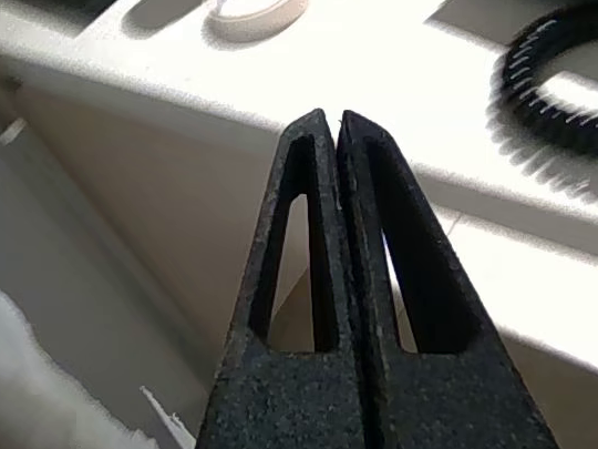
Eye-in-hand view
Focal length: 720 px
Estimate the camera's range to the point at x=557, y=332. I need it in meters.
1.24
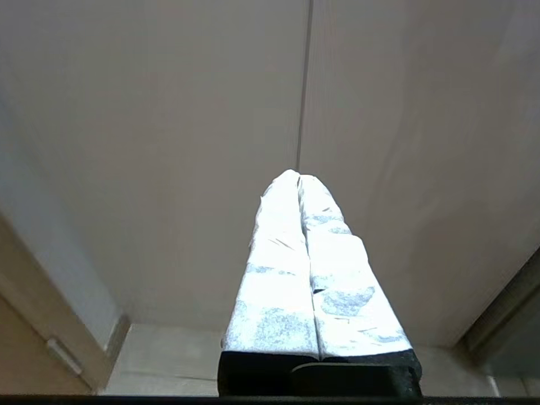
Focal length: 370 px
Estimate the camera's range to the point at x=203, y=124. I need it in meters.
0.54
